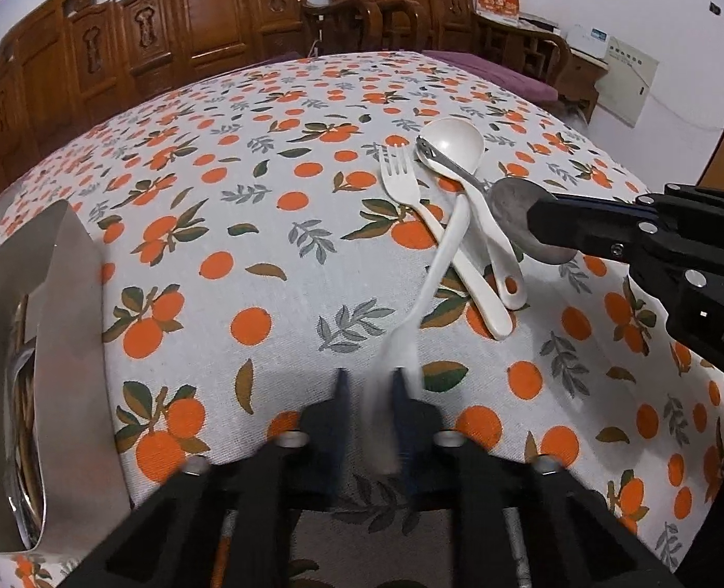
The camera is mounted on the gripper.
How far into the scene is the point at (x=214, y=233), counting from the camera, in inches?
Maybe 7.3 in.
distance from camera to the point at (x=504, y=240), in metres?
Looks like 0.173 m.
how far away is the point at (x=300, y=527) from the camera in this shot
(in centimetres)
Approximately 9.5 cm.
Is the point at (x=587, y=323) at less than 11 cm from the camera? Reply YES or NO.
NO.
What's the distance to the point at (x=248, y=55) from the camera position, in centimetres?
Approximately 85.2 cm.
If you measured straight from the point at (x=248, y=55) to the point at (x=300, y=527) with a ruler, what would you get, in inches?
approx 50.0 in
